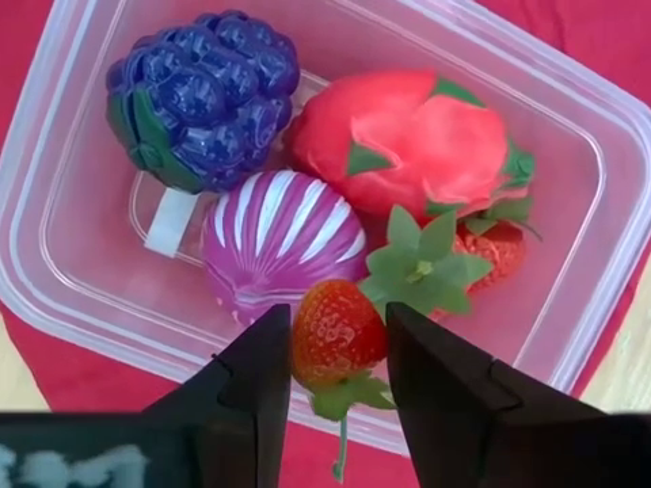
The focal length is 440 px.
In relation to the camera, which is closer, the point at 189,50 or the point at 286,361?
the point at 286,361

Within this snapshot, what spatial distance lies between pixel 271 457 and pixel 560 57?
0.410ft

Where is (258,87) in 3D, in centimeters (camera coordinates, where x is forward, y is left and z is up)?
(12.0, 1.9, 4.3)

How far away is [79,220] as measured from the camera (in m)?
0.13

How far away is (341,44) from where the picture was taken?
0.452 ft

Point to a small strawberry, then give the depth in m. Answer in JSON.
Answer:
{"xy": [332, 332], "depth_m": 0.099}

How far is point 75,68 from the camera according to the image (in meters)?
0.10

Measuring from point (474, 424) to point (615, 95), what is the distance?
112 mm

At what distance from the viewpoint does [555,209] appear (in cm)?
15.7

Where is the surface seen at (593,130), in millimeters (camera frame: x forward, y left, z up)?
(139, -81, 34)

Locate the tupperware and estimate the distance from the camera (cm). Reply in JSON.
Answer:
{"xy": [619, 176], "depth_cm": 13.9}

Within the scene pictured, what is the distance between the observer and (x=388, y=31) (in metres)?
0.13

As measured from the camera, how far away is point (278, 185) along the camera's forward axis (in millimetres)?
126

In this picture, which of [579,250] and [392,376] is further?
[579,250]

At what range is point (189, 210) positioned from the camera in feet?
0.52

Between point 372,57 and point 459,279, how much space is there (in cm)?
7.4

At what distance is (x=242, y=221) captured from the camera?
124 millimetres
